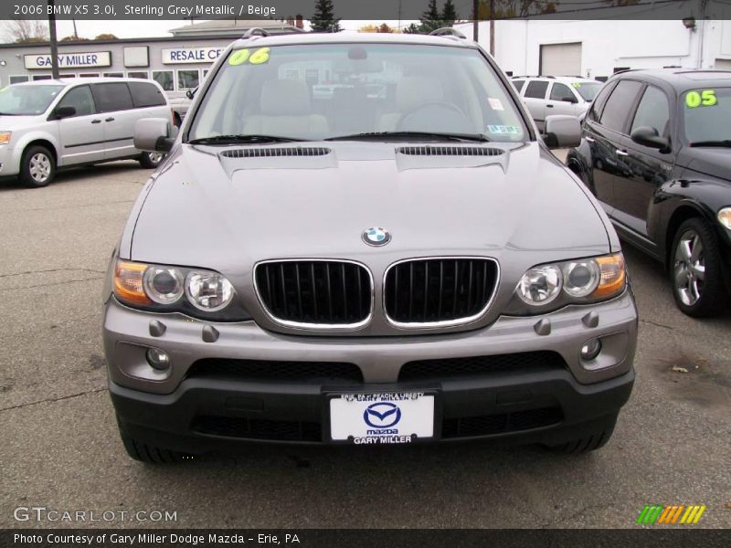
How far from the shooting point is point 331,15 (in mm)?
62031

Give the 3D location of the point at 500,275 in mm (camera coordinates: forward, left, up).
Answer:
(2205, -449, -5)

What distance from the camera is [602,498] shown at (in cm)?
256

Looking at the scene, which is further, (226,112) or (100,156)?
(100,156)

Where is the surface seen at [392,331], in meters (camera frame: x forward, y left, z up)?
(2.17, -0.09, -0.19)

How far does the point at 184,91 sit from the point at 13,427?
2777 cm

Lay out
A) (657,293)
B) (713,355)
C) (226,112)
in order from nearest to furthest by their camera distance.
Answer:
(226,112) < (713,355) < (657,293)

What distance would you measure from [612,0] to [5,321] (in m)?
37.3

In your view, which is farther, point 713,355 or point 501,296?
point 713,355

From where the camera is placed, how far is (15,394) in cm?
343

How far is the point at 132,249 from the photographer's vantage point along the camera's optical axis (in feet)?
7.59

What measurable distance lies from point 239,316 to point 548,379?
1.04 metres

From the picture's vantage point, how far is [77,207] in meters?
9.17

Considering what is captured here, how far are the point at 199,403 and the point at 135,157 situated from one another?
12107mm

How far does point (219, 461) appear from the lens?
2809 mm

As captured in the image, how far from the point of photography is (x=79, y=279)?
18.2 ft

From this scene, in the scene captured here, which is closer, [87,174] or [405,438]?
[405,438]

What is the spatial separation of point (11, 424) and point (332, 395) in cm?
190

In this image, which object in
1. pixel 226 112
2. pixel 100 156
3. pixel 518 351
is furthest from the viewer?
pixel 100 156

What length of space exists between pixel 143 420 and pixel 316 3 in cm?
6483

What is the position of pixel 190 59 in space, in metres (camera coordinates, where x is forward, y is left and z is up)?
(29.41, 7.78, 9.53)

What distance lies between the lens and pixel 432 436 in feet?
7.10

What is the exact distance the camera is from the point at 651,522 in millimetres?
2424
